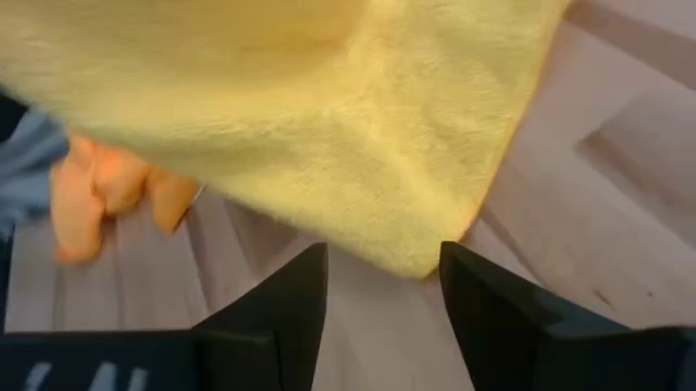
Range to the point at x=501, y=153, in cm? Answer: That's 16.5 cm.
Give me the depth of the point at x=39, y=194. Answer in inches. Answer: 16.9 in or so.
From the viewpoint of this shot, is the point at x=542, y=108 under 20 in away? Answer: yes
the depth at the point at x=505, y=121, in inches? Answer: Around 6.5 in.
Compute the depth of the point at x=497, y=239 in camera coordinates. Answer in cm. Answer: 15.6 cm.
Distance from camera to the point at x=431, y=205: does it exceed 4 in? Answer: yes
